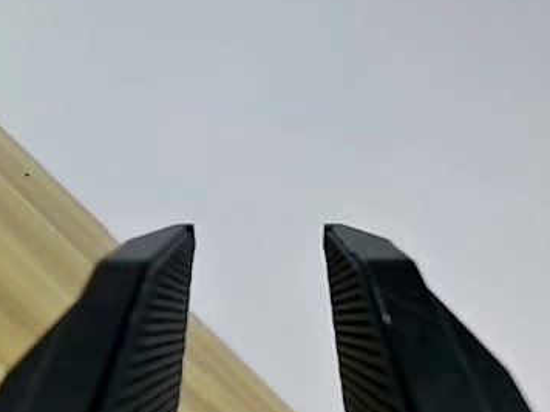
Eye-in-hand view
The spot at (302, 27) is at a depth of 62.0 centimetres.
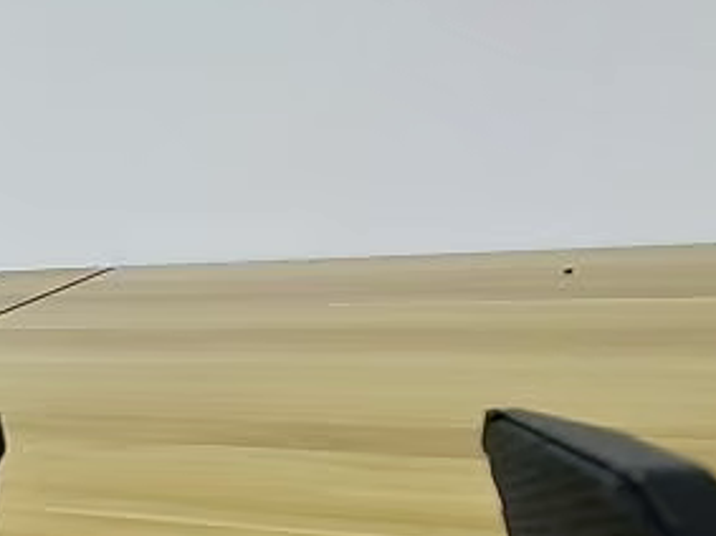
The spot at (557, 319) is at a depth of 48.7 centimetres.
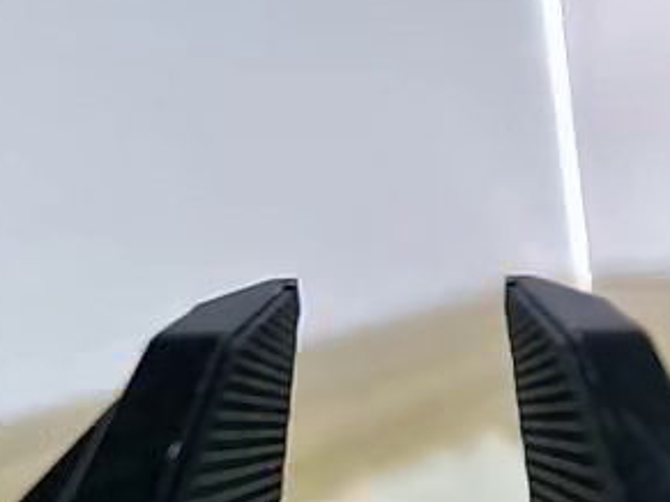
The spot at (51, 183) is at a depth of 64.2 centimetres.
